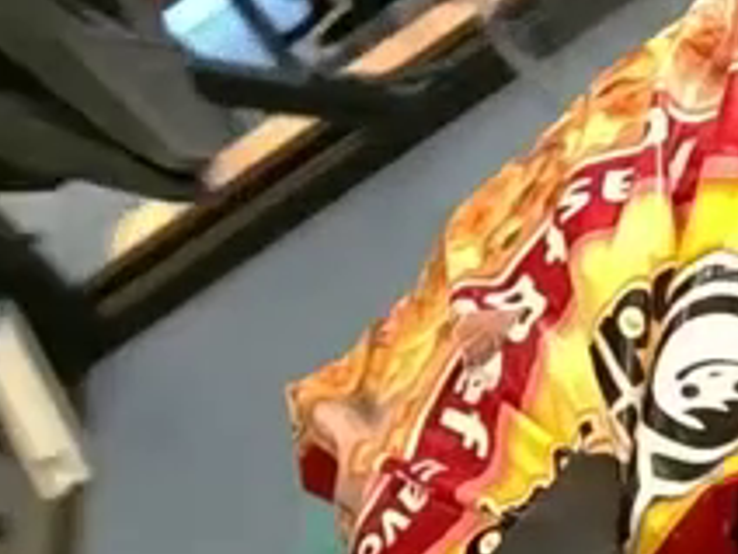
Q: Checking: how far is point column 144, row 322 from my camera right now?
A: About 68 centimetres from the camera.
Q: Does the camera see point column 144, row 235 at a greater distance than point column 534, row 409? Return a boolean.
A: True
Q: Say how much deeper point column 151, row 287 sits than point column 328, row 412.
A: The gap is 53 centimetres.
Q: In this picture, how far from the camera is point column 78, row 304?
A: 67 centimetres from the camera.
